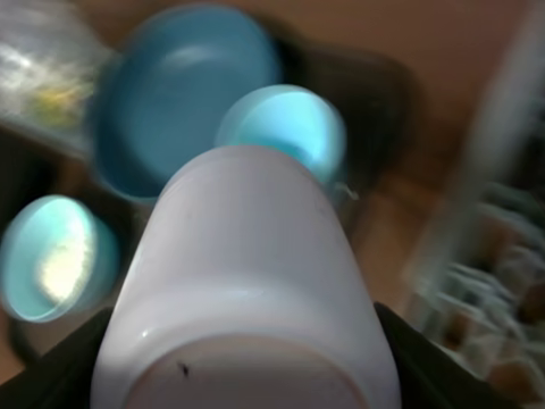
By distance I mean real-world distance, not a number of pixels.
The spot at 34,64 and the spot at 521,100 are 19.6in apart.
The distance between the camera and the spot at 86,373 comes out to 2.7in.
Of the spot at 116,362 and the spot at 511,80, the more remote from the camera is the spot at 511,80.
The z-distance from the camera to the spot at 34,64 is 16.6in.
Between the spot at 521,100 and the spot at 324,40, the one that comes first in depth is the spot at 521,100.
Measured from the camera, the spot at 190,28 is 14.3in away.
